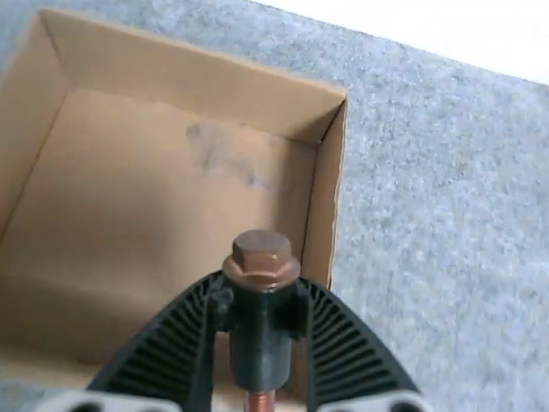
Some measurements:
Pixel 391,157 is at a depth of 27 cm.
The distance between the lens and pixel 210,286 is 11 cm.
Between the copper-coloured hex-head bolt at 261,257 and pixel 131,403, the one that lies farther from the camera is the copper-coloured hex-head bolt at 261,257.
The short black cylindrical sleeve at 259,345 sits 11 cm from the camera.
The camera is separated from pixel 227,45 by 28 cm.
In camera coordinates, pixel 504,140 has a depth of 30 cm.
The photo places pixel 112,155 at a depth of 23 cm.
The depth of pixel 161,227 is 22 cm.
